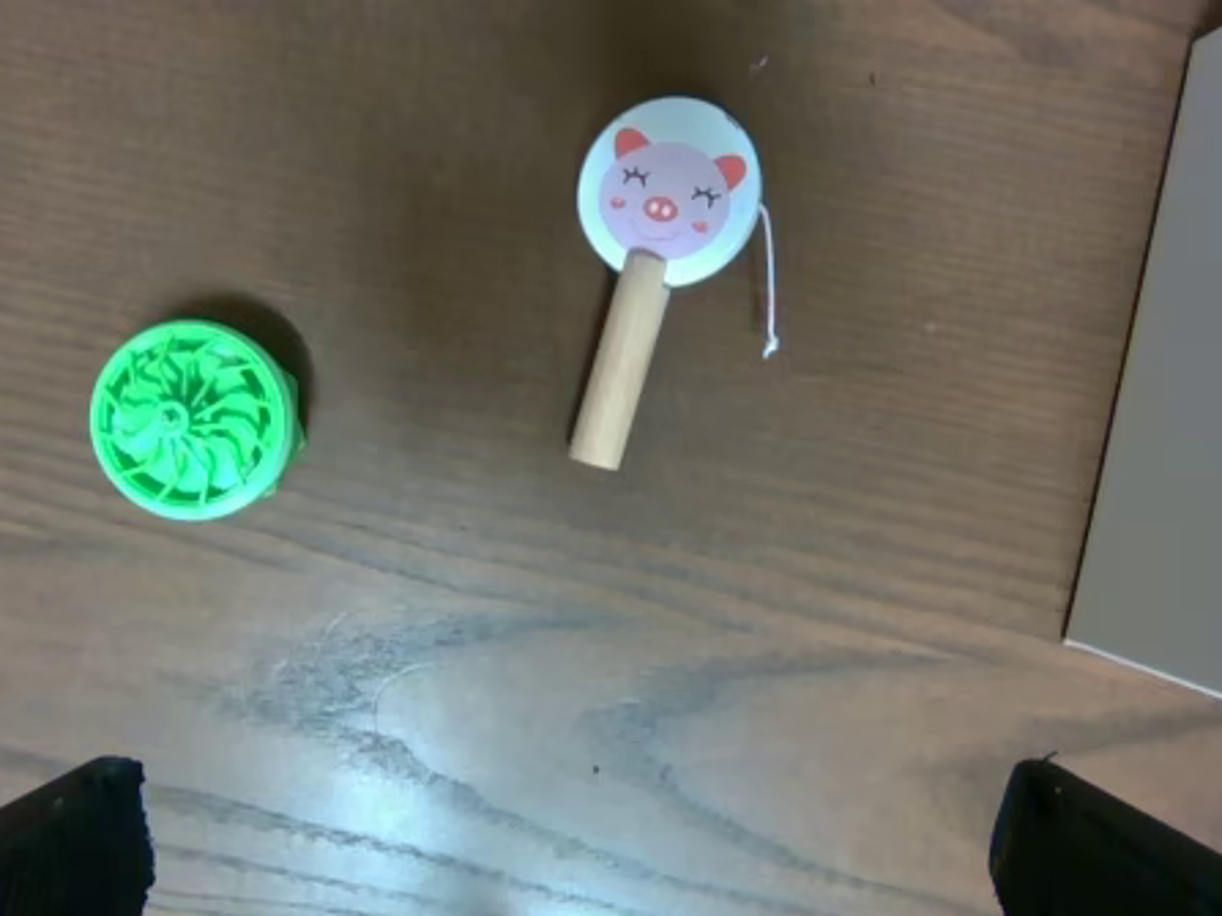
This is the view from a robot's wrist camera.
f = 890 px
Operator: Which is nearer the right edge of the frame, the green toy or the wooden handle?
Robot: the wooden handle
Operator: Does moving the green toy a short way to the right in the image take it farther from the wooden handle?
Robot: no
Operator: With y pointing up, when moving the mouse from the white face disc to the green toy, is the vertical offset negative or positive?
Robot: negative
